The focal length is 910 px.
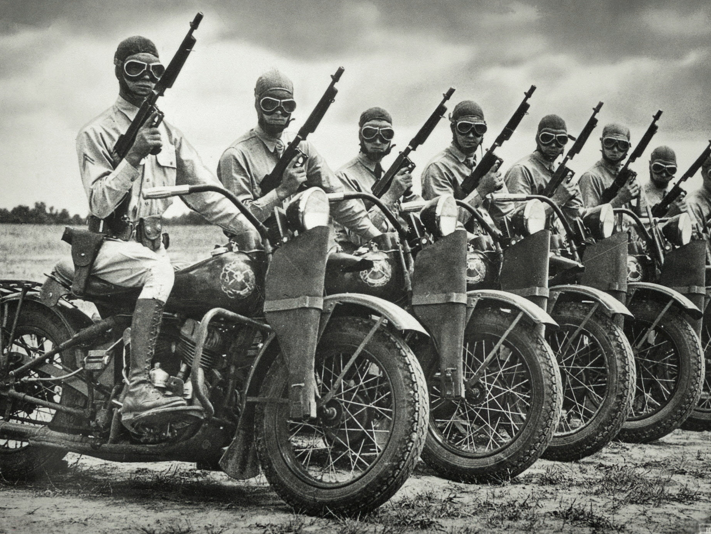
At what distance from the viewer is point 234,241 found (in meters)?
5.01

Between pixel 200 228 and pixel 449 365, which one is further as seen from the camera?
pixel 200 228

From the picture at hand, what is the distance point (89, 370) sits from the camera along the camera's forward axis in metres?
4.77

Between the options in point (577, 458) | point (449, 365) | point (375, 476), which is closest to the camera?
point (375, 476)

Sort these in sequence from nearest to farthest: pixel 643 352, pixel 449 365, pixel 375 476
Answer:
1. pixel 375 476
2. pixel 449 365
3. pixel 643 352

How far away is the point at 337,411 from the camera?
14.1 ft

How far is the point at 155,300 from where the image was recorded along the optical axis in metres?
4.50

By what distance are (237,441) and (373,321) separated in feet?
2.92

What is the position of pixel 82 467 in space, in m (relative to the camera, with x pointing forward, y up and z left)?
(5.55, -1.22, 1.66)

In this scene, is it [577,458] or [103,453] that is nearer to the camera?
[103,453]

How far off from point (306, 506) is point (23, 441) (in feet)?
5.88

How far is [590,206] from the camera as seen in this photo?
8.15 metres

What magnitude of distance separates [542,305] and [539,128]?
256cm

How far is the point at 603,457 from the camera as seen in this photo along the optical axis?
6.24 m

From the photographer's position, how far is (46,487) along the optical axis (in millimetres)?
5010

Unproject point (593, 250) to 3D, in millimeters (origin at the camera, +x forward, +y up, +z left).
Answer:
(6763, 125, -1772)

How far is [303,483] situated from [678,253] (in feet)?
15.0

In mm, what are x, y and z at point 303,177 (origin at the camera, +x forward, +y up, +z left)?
(5281, 520, 304)

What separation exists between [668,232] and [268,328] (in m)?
4.36

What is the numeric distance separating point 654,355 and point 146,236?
4.13m

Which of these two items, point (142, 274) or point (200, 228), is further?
point (200, 228)

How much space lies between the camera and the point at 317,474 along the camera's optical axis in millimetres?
4568

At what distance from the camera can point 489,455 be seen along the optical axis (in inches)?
198
